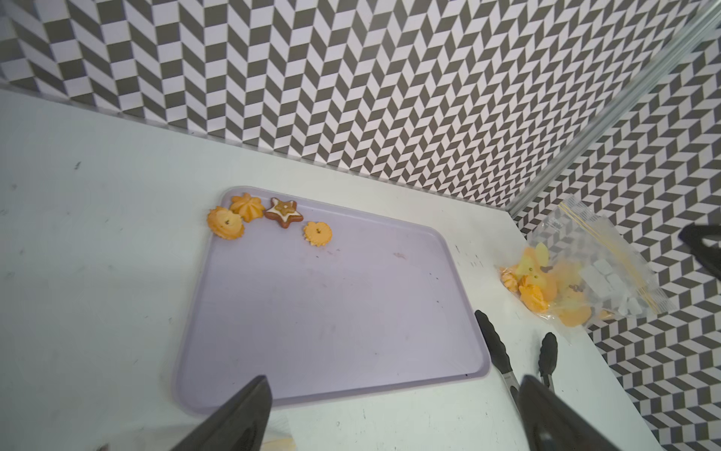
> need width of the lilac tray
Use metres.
Approx. 0.277 meters
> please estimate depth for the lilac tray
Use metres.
Approx. 0.335 meters
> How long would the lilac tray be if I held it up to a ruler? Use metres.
Approx. 0.418 meters
